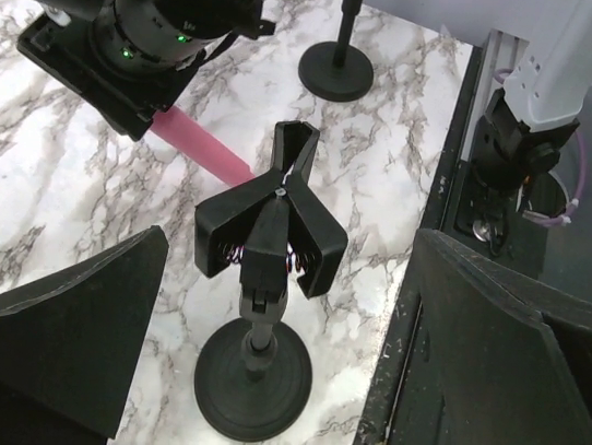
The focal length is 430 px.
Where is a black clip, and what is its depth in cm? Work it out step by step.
Location: (248, 225)
Endpoints: (196, 237), (321, 204)
Size in the image = sqrt((321 - 196)^2 + (237 - 204)^2) = 129 px
Physical size: about 4.4 cm
Distance from the camera = focal length * physical size / size in the image = 430 * 4.4 / 129 = 14.7 cm
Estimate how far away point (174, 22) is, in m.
0.223
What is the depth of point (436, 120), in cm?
60.9
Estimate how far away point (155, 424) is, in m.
0.374
